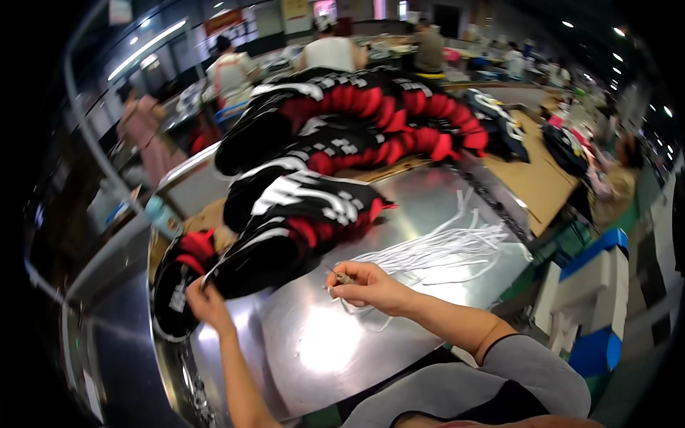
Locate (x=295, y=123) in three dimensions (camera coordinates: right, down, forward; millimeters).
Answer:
(-174, -276, 551)

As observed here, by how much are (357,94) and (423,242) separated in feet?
1.447

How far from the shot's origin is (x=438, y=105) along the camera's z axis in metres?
0.626

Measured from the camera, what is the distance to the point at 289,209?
45.1 cm

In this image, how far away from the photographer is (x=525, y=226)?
0.523 metres

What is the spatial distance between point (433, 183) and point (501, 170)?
0.973ft

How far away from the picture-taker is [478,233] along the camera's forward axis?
56.1 cm

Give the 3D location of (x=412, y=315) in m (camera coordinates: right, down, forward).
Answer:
(0.080, 0.135, 0.293)

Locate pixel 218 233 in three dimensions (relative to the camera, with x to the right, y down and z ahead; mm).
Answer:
(-420, 34, 567)

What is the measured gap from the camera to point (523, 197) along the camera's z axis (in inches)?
24.94

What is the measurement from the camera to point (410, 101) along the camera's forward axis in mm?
597

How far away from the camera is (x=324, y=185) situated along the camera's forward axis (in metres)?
0.493

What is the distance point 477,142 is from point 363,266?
64.6cm

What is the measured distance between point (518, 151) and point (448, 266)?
2.037 feet

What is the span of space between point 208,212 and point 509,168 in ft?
3.807

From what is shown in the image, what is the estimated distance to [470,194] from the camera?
64.3 cm

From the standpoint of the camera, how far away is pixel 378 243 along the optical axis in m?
0.646

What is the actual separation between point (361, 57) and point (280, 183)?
1.722 metres
